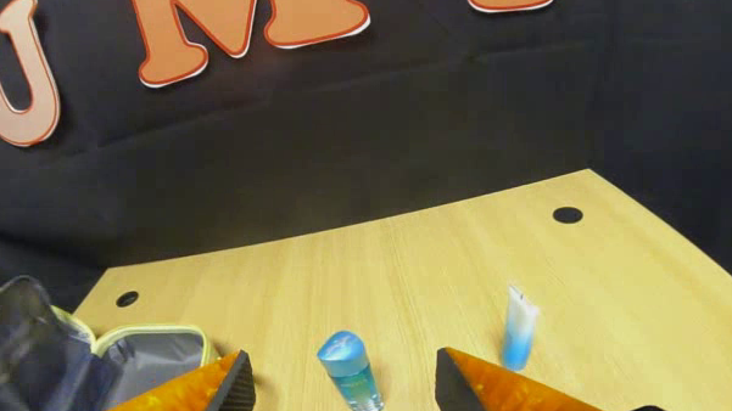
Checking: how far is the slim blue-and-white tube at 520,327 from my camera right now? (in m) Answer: approximately 0.361 meters
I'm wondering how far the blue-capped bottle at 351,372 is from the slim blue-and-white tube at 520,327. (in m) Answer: approximately 0.175 meters
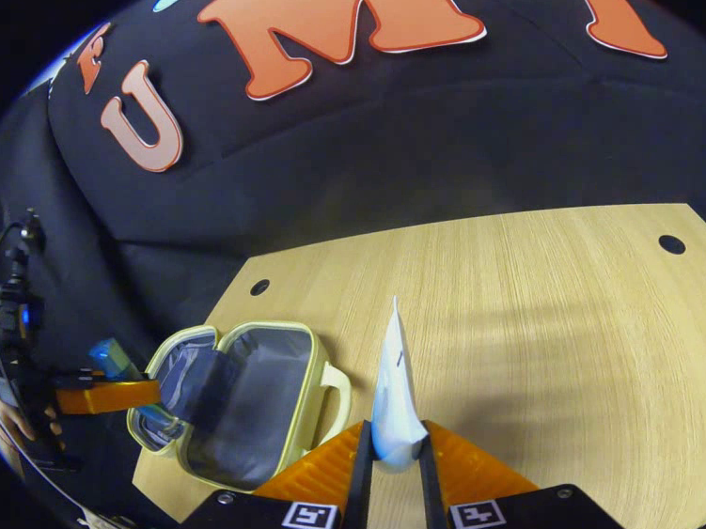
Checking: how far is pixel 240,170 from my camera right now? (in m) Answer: approximately 0.554 meters
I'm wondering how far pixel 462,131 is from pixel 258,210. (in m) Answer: approximately 0.453 meters
